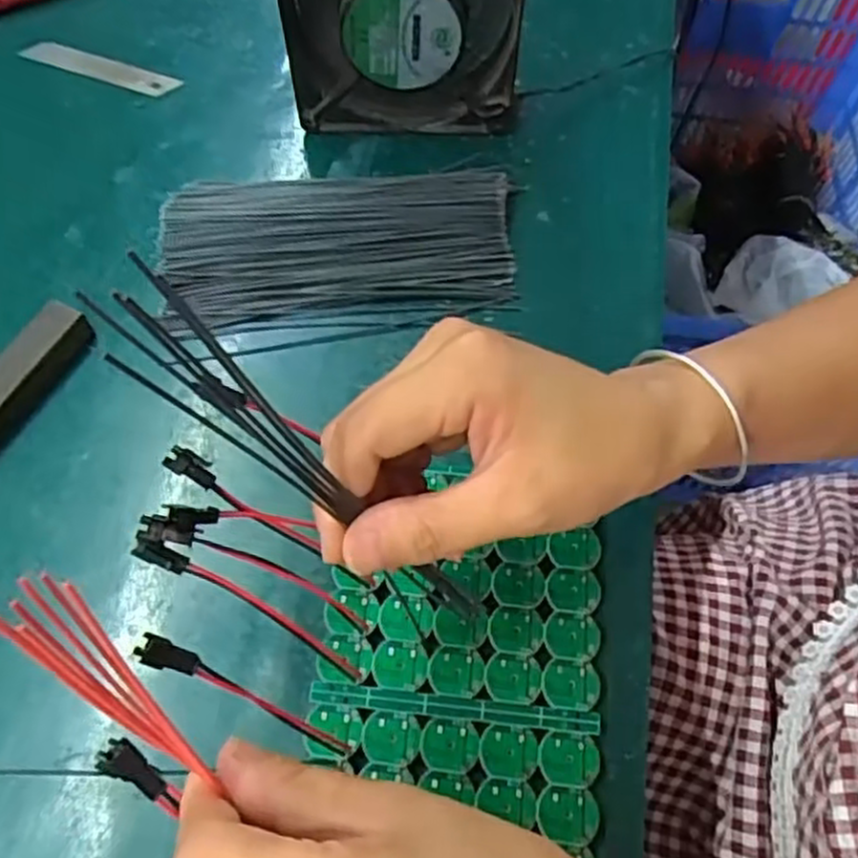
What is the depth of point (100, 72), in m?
0.458
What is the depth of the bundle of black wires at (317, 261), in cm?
39.3
